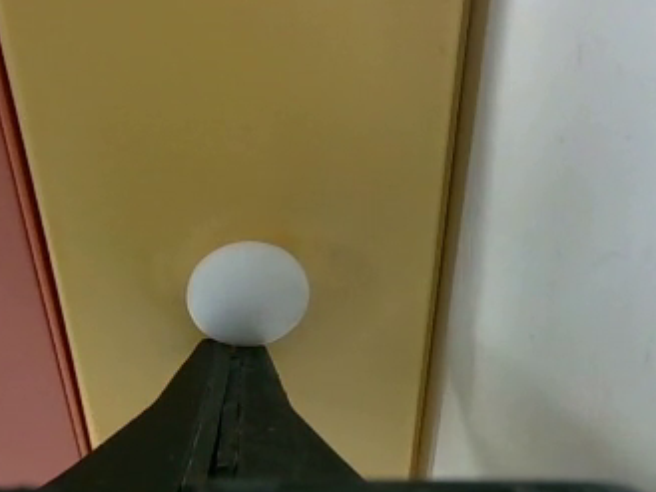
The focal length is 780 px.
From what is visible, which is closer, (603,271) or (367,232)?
(603,271)

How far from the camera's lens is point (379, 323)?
150 millimetres

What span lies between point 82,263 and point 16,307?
19mm

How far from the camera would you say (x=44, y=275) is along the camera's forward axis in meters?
0.139

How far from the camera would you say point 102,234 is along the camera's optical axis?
0.435ft

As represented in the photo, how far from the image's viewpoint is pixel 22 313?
143 mm

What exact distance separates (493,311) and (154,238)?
0.059m

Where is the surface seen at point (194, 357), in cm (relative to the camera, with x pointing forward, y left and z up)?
(13.2, 2.3, -1.9)

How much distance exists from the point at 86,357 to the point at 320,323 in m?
0.045

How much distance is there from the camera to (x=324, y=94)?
12.5 cm

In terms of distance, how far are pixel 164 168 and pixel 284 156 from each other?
20mm

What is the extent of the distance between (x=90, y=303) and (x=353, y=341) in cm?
5.0

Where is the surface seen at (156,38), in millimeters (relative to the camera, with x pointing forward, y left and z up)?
(117, 26, 31)

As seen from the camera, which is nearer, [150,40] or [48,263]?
[150,40]

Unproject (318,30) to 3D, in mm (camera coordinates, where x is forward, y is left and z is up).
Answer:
(119, 2, 32)

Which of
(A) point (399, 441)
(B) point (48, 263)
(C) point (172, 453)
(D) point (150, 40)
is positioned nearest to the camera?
(C) point (172, 453)

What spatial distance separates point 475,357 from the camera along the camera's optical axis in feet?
0.474

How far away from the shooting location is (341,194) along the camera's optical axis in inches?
5.29

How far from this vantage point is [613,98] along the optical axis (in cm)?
9.1

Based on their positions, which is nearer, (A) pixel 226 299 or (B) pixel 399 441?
(A) pixel 226 299

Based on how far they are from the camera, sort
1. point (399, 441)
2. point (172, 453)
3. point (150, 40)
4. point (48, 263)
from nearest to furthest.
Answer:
point (172, 453), point (150, 40), point (48, 263), point (399, 441)

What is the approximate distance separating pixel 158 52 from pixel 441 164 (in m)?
0.050

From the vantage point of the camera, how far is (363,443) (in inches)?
6.57
